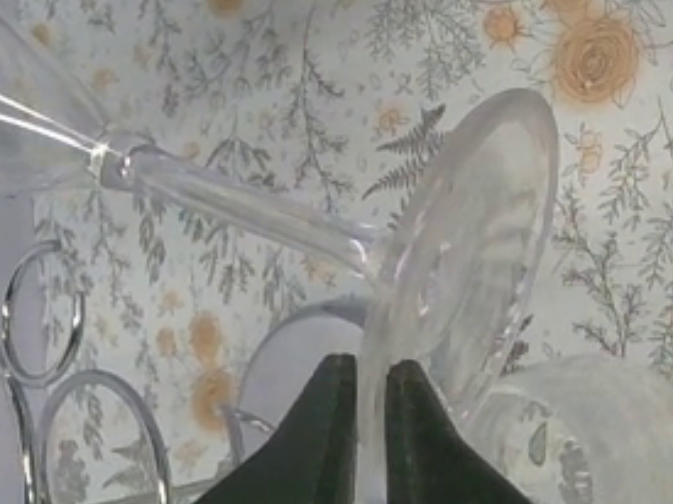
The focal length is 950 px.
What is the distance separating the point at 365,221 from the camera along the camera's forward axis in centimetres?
52.6

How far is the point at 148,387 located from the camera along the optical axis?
64.6cm

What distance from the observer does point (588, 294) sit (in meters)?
0.44

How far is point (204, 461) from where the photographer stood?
0.61 metres

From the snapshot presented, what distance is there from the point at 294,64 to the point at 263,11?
4.6 centimetres

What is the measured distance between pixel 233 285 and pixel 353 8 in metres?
0.18

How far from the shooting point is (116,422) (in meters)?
0.67

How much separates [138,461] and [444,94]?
1.086 ft

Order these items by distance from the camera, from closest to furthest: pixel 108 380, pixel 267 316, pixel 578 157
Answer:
pixel 578 157, pixel 267 316, pixel 108 380

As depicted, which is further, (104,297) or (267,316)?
(104,297)

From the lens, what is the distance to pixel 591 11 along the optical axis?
44.4 cm

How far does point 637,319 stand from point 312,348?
0.18 meters

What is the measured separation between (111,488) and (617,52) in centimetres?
44.9

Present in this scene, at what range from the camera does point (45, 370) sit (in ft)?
2.38

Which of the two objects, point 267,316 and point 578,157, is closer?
point 578,157

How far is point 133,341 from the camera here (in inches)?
25.90

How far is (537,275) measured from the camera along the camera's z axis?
0.46 meters

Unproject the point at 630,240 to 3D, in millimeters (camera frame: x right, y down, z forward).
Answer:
(134, -5, 428)

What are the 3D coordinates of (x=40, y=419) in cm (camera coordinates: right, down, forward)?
(-21.8, 12.4, 71.6)

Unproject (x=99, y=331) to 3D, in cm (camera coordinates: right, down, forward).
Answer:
(-16.7, 5.6, 68.3)

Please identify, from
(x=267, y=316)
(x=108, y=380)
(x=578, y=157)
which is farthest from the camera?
(x=108, y=380)

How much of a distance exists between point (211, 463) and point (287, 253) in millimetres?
146
